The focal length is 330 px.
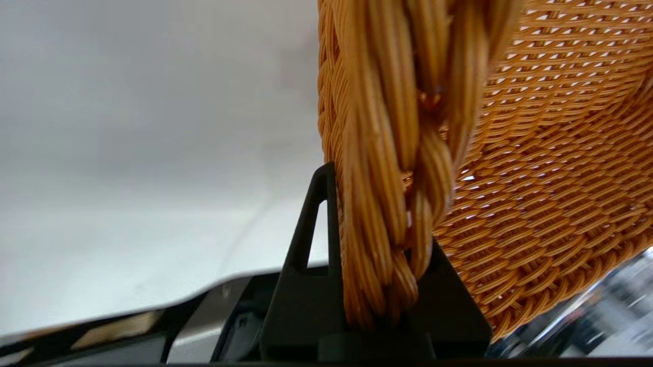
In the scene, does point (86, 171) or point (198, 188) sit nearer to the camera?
point (86, 171)

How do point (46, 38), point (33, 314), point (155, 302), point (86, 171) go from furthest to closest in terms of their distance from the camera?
point (155, 302) → point (33, 314) → point (86, 171) → point (46, 38)

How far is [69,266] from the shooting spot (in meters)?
0.205

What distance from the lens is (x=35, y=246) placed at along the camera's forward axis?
0.187 metres

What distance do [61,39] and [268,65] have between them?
0.098 meters

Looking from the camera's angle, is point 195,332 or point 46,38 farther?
point 195,332

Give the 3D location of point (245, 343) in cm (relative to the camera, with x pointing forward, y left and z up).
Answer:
(37.7, 9.9, -17.9)

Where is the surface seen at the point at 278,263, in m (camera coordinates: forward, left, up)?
(0.319, 0.051, -0.073)

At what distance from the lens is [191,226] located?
0.238 metres

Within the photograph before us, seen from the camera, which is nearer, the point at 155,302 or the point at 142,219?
the point at 142,219

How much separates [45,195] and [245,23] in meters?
0.142

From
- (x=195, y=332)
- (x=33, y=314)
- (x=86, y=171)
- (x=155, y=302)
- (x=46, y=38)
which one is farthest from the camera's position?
(x=195, y=332)

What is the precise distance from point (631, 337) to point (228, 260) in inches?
132.99

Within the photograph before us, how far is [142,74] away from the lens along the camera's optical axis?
166 mm

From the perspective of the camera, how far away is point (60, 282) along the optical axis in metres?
0.208

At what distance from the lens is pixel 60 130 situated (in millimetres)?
161

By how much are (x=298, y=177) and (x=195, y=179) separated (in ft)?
0.264

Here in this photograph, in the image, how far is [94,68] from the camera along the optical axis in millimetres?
154

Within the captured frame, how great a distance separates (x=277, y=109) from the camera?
220 mm

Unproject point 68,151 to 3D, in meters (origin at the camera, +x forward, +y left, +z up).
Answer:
(0.168, 0.136, 0.019)

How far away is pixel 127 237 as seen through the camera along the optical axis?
8.47 inches

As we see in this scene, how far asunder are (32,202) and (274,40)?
0.157m

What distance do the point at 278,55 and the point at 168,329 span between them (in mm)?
282
